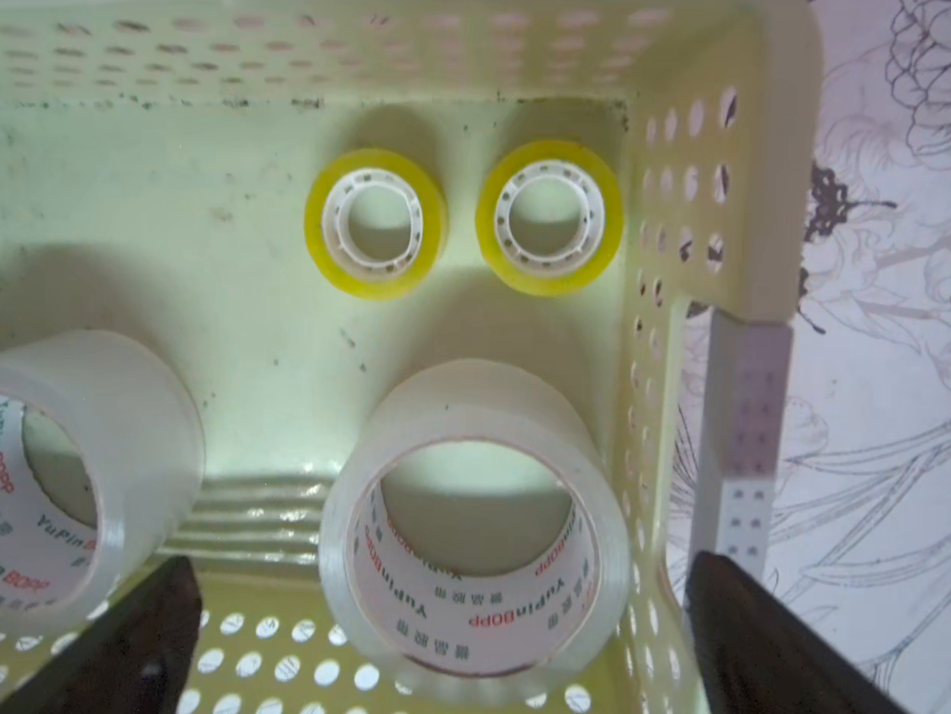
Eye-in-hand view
Prompt: Quick one: lateral offset from the jaws to the pale yellow-green storage box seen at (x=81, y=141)? Tell me briefly.
Response: Maybe 5.6 in left.

Prompt: How much does the wrist need to advance for the fingertips to be even with the pale yellow-green storage box? Tell me briefly.
Response: 5.5 in in the pointing direction.

